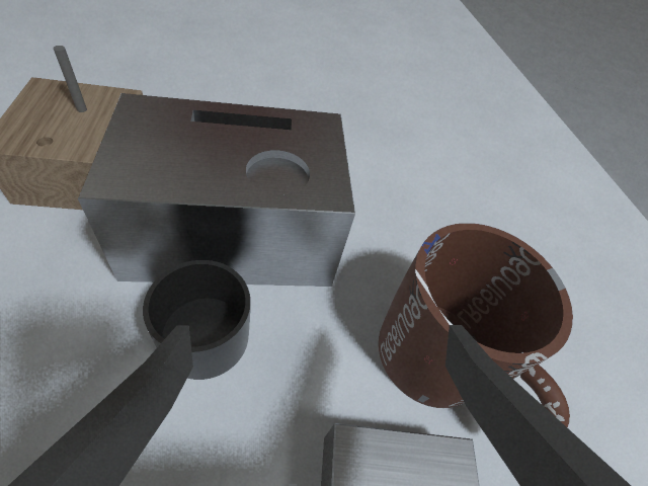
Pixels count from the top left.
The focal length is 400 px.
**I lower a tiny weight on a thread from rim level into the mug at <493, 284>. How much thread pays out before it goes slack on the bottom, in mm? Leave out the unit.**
74

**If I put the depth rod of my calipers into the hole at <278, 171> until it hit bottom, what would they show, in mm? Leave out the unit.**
5

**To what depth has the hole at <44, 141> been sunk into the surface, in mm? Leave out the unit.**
5

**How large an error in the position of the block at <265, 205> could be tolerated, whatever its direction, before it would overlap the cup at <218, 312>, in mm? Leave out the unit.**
10

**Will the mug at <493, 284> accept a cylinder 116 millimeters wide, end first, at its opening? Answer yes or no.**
no

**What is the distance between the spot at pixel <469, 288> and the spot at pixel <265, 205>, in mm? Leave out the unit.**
131

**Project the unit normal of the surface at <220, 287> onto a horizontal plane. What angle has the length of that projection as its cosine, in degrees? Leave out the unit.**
1

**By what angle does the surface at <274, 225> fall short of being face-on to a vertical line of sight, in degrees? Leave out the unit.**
90

